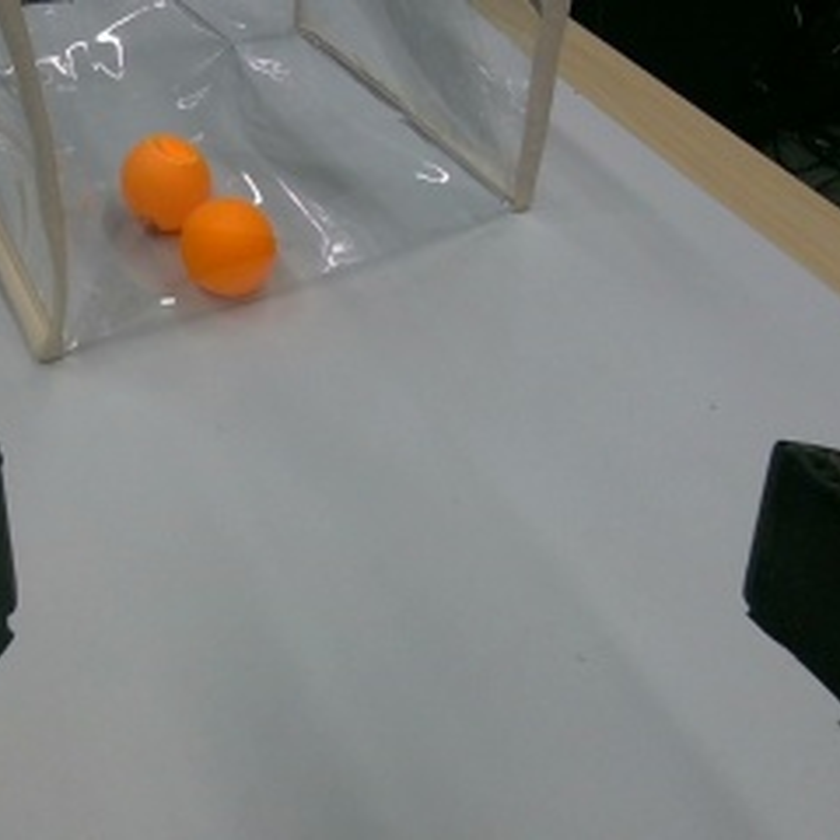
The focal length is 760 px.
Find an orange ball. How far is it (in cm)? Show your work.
Pixel: (169, 173)
Endpoints: (135, 213), (195, 145)
Size in the image = sqrt((195 - 135)^2 + (213 - 145)^2) = 91 px
True size: about 4.0 cm
Depth = focal length * true size / size in the image = 760 * 4.0 / 91 = 33.4 cm
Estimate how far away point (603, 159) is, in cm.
41.6
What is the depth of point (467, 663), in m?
0.24
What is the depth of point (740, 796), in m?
0.22
